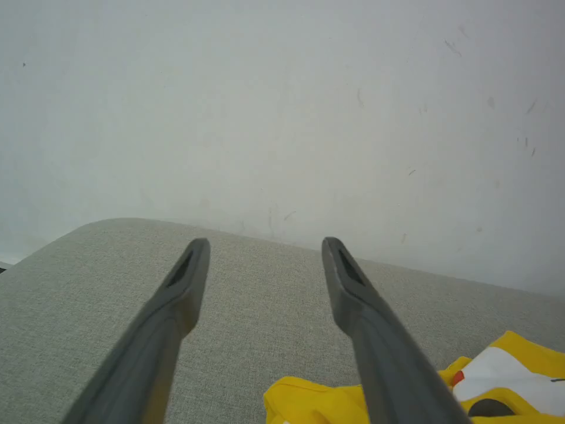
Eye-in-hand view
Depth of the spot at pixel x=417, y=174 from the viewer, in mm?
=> Around 510mm.
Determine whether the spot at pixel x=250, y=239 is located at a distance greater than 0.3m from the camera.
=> Yes.
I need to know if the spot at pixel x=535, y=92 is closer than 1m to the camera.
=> Yes.
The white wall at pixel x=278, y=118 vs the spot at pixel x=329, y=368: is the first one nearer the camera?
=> No.
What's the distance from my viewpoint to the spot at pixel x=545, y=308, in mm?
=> 387mm from the camera.
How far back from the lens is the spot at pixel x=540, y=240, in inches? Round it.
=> Around 21in.
